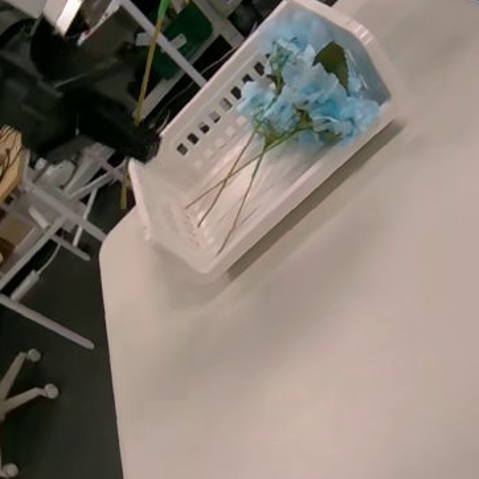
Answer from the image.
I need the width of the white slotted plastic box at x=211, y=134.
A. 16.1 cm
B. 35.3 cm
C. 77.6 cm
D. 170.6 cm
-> B.
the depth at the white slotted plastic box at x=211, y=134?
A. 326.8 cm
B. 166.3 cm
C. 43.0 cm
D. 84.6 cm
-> D.
